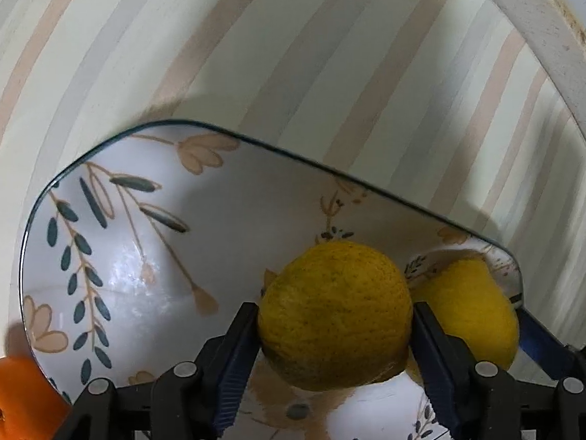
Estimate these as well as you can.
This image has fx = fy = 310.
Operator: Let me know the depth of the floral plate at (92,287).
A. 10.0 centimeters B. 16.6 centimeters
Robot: A
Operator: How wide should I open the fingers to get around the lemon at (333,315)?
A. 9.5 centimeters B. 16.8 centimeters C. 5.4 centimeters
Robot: C
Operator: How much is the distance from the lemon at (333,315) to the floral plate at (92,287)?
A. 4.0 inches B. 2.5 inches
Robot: A
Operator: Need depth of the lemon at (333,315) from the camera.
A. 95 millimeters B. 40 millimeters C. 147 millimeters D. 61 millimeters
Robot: A
